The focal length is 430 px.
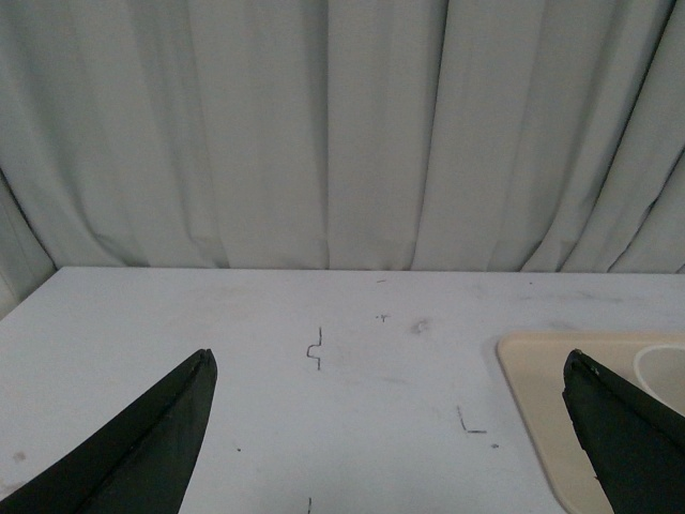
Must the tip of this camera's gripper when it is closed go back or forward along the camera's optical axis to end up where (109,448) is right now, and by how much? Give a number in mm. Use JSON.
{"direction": "back", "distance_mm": 34}

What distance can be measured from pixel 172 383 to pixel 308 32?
43.7 cm

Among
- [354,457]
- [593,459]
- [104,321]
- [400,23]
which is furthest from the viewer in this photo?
[104,321]

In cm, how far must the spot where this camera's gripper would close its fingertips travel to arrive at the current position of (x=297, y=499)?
28.8

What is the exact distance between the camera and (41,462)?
1.182 ft

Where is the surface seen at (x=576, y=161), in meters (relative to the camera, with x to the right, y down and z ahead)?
(0.279, -0.122, 0.505)

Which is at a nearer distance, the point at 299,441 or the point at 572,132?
the point at 299,441

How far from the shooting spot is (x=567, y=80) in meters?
0.460

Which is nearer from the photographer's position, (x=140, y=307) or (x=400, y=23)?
(x=400, y=23)

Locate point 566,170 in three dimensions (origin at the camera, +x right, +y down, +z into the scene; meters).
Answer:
(0.274, -0.113, 0.518)

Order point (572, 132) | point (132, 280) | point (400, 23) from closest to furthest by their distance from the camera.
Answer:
point (400, 23) → point (572, 132) → point (132, 280)

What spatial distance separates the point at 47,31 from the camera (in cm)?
44.1

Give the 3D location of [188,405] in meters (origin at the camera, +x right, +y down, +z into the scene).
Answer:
(-0.031, 0.028, 0.085)

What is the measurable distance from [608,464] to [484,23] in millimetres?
441

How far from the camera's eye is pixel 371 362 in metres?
0.464

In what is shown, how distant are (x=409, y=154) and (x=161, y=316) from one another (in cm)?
36.2

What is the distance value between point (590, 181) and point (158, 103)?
1.695 ft

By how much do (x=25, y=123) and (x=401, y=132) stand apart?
42.9 cm

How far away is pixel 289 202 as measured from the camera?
542 mm

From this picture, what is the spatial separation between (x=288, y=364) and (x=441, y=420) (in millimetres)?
168

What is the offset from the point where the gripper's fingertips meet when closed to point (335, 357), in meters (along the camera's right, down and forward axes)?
(-0.016, 0.082, 0.371)

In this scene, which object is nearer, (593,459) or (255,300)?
(593,459)

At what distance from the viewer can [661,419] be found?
0.076 m

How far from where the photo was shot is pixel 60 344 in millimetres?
489

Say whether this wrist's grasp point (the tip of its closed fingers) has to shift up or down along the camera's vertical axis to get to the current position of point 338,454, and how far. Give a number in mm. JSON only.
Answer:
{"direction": "down", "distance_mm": 144}

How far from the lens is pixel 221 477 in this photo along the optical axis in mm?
349

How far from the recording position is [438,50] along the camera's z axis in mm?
445
